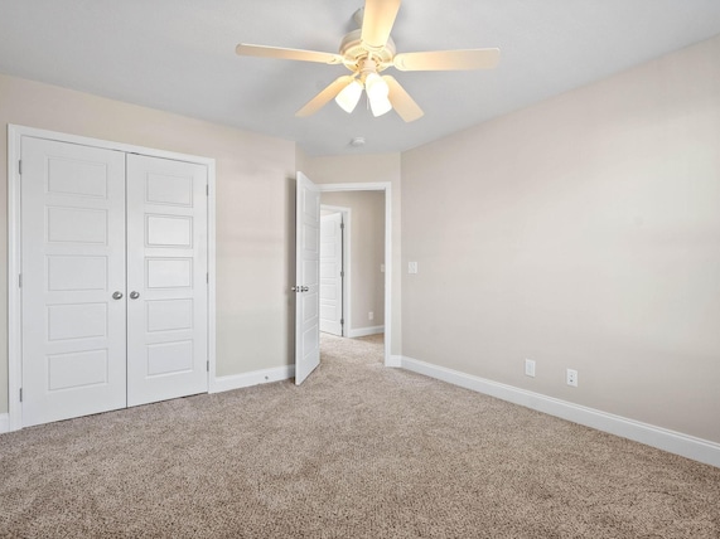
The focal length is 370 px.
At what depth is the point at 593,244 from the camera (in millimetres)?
2607

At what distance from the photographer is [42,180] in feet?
8.84

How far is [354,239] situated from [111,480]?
457cm

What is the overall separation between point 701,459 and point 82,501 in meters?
3.30

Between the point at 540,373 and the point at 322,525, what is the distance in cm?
209

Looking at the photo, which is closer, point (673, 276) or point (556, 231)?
point (673, 276)

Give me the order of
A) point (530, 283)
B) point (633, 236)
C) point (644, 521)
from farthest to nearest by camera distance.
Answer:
point (530, 283)
point (633, 236)
point (644, 521)

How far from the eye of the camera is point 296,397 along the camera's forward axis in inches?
128

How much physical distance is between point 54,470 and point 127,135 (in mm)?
2373

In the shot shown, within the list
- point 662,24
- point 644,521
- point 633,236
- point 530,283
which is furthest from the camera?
point 530,283

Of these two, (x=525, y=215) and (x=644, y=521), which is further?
(x=525, y=215)

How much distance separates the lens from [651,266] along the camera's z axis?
233 cm

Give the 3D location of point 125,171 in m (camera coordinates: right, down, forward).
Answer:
(-1.86, -0.77, 2.99)

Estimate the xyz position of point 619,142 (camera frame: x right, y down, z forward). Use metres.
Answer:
(1.73, -0.84, 2.47)

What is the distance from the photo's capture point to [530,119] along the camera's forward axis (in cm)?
298

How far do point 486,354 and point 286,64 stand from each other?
2.79 m

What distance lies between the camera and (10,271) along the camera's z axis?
258 centimetres

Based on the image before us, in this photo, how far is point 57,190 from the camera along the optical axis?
2743 millimetres

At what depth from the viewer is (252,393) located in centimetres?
336

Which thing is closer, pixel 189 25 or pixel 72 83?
pixel 189 25

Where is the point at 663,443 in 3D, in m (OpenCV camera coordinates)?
(1.87, 1.07, 2.27)

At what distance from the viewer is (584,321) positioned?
105 inches

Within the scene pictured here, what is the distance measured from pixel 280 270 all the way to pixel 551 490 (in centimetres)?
287
